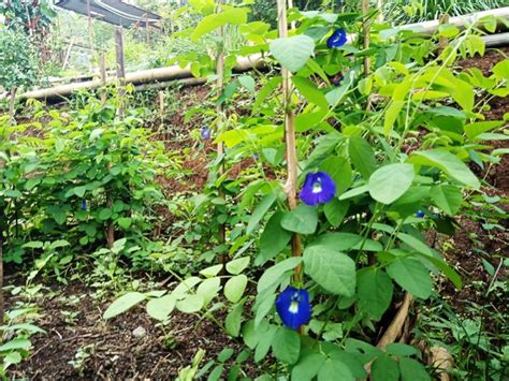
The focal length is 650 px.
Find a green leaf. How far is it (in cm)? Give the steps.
Pixel: (446, 165)
Edge pixels: (416, 151), (479, 182)
Apparent size = sqrt((479 - 416)**2 + (182 - 151)**2) = 70 px
True size ~ 6.6 cm
Distance = focal length * true size / apparent size = 650 * 6.6 / 70 = 61.3 cm
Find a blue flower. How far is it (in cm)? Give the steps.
Pixel: (293, 307)
Edge pixels: (290, 287), (296, 328)
Apparent size = sqrt((296 - 290)**2 + (328 - 287)**2) = 41 px
True size ~ 4.4 cm
Distance = focal length * true size / apparent size = 650 * 4.4 / 41 = 69.8 cm
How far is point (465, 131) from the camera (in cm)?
72.9
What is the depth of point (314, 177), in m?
0.668
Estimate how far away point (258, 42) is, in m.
0.739
